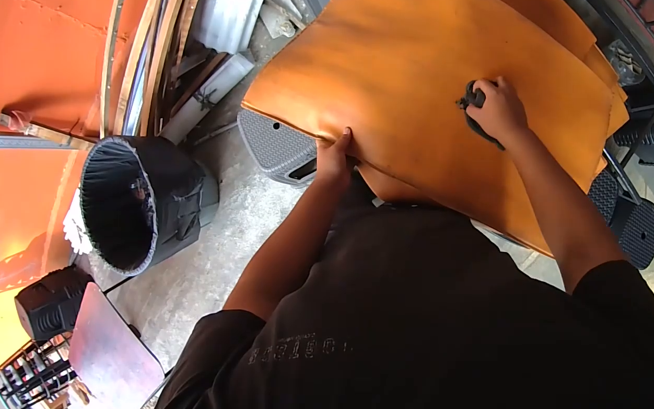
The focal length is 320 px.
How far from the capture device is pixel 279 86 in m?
0.69

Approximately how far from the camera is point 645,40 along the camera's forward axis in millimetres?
655

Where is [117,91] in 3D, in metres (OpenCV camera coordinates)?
(-1.163, -0.535, 1.382)

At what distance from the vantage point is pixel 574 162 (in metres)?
0.59

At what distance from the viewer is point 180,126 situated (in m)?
1.58

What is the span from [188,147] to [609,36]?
253.0 cm

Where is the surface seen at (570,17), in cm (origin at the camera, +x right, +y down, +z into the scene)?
(89.3, -70.9, 80.7)

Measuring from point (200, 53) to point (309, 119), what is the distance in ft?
4.35

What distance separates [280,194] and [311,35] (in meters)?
1.03

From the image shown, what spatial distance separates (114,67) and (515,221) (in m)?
1.89

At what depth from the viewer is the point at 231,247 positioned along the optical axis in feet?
5.81

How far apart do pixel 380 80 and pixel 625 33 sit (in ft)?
3.45

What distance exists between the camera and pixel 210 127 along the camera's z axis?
5.482ft

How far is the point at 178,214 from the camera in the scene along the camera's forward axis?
1.22m

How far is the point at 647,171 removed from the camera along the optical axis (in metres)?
1.19

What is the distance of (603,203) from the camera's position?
621mm

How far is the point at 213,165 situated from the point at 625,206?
1.97 metres

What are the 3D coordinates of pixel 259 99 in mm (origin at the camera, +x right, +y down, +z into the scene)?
(-162, -233, 702)
